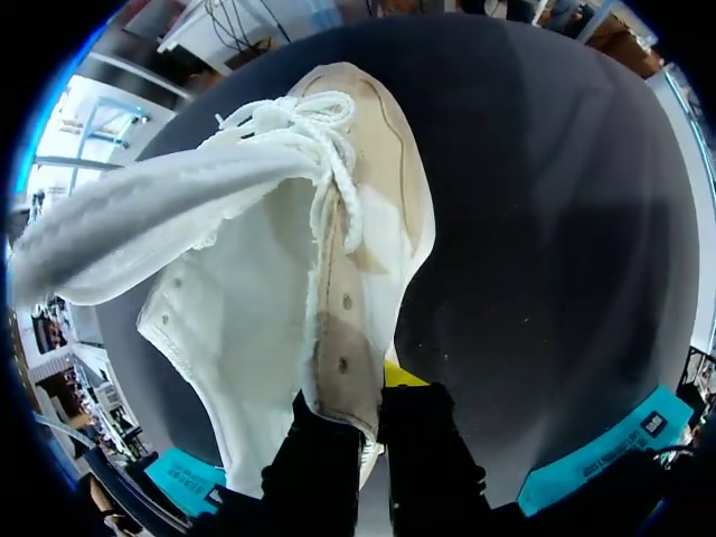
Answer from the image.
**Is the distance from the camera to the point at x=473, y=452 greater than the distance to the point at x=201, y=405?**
No.

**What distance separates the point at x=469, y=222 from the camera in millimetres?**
179

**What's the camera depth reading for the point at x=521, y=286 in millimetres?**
178

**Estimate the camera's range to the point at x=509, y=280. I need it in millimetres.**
179

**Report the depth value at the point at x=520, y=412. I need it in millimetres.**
189

